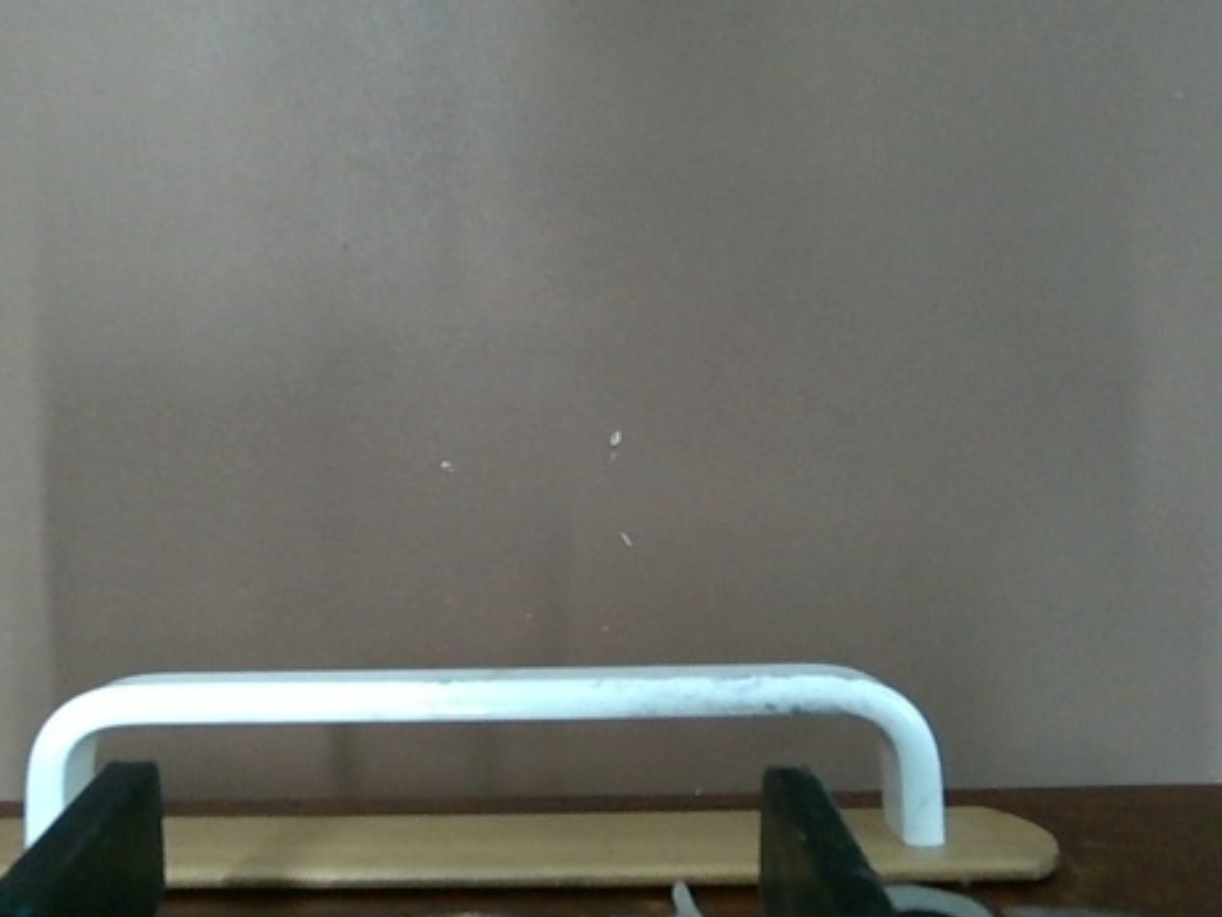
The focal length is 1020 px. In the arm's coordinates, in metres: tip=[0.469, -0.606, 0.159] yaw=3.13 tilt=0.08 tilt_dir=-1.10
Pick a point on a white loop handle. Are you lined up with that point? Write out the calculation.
White loop handle: at (248, 699)
Where the gripper would land: (513, 617)
Offset right in the image ≈ -0.051 m
Offset up in the image ≈ 0.004 m
Image right, in the arm's axes = (cos(yaw), sin(yaw)) = (cos(3.13), sin(3.13)) = (-1.000, 0.012)
Image up, in the arm's axes = (-sin(yaw), cos(yaw)) = (-0.012, -1.000)
Move = offset right * image right + offset up * image up = -0.051 * (-1.000, 0.012) + 0.004 * (-0.012, -1.000) = (0.051, -0.005) m
Goal = tip + move = (0.469, -0.606) + (0.051, -0.005) = (0.520, -0.611) m
Length of the move = sqrt(0.051^2 + (-0.005)^2) = 0.051 m
Lined up (within 0.02 m)? 0.051 >= 0.02, so no
